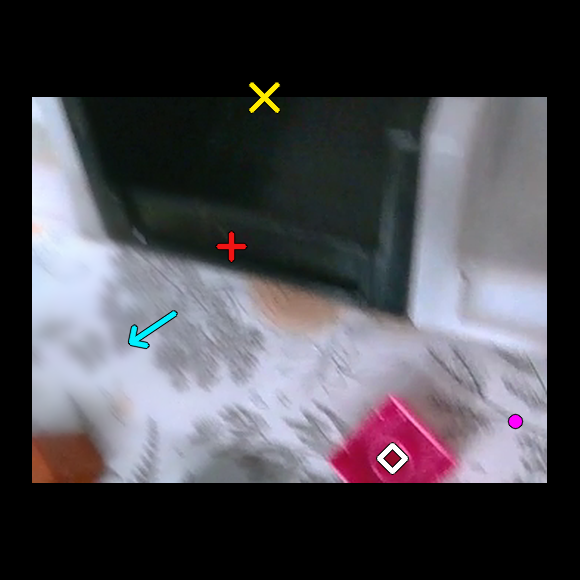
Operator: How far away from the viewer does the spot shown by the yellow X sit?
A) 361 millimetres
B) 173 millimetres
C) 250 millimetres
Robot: C
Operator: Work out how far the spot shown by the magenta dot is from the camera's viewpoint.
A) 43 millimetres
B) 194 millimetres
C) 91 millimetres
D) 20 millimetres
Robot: B
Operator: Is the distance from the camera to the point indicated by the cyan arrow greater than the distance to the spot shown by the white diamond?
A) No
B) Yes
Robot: B
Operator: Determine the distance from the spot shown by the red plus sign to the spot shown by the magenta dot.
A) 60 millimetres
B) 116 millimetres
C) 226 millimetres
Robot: B
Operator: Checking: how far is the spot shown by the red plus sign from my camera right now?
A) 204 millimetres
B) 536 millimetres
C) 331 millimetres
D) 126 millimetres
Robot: A
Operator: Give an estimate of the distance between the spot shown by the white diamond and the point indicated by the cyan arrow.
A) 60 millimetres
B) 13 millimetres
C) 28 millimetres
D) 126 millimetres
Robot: D
